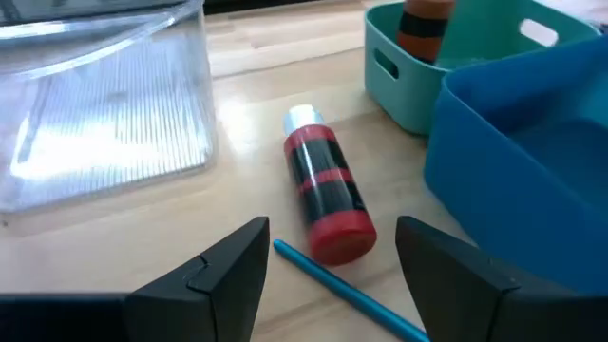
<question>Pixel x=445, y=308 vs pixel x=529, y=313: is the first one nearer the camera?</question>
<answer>nope</answer>
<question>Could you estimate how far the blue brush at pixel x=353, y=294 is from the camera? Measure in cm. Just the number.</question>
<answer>14.6</answer>
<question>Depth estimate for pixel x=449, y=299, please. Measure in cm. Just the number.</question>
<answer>7.5</answer>
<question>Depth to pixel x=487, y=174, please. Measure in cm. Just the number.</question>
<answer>13.6</answer>
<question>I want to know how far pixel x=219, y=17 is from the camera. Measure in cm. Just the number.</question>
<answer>35.3</answer>
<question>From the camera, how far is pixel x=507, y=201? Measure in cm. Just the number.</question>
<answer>13.1</answer>
